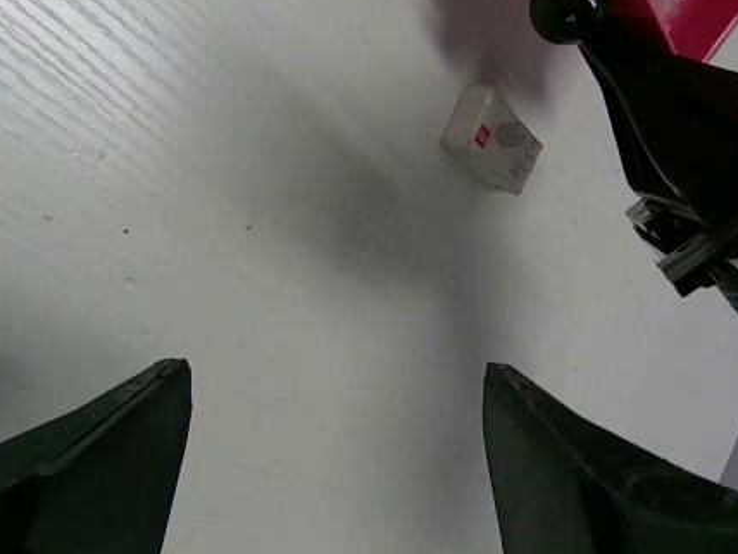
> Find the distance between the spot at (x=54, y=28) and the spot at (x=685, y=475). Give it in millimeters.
195 mm
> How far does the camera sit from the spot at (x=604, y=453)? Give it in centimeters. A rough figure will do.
9 cm
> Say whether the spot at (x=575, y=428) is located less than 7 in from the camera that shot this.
yep
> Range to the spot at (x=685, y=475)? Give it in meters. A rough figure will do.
0.09 m
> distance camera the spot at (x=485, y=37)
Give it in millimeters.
320 mm
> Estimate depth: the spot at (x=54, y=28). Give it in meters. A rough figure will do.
0.19 m
